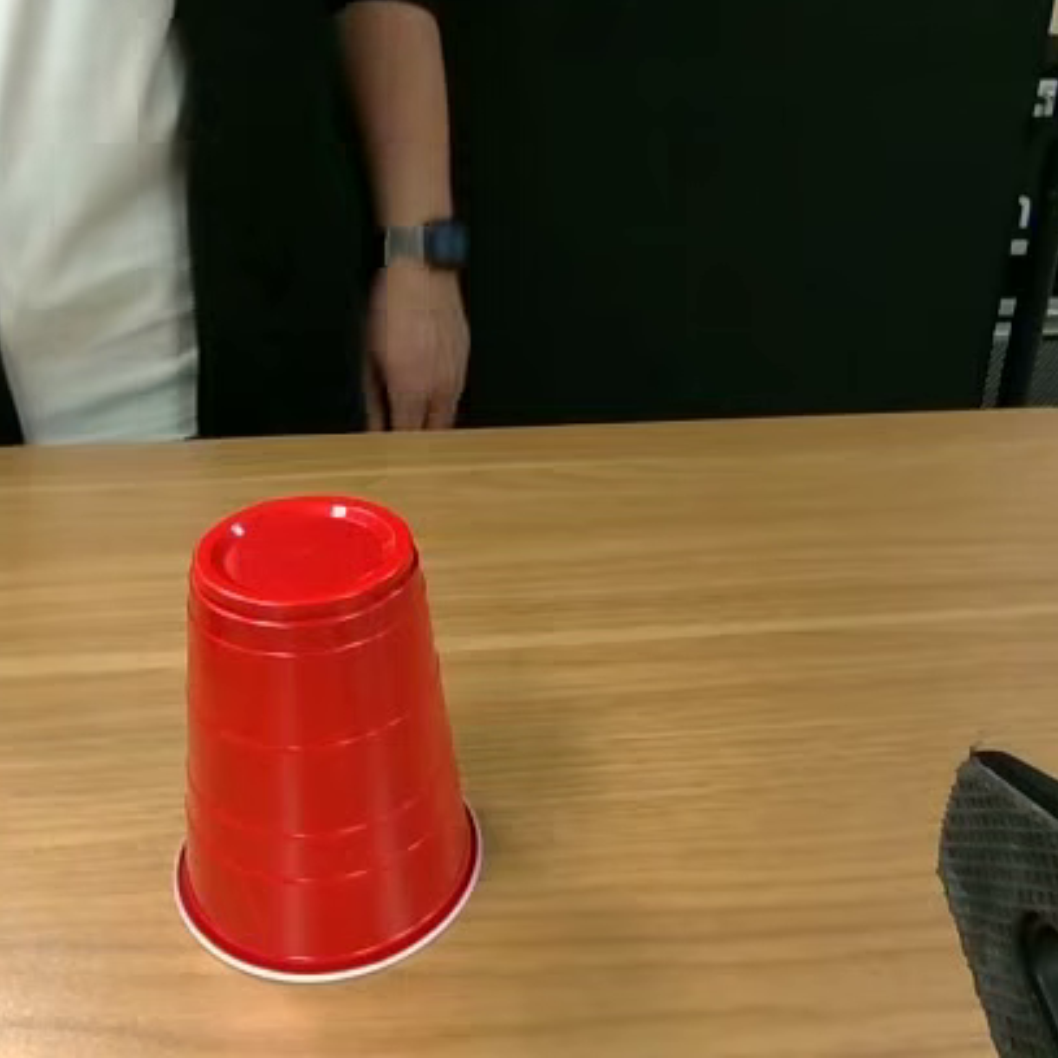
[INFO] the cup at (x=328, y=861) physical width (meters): 0.072
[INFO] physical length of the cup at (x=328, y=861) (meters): 0.134
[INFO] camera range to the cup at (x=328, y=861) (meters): 0.267
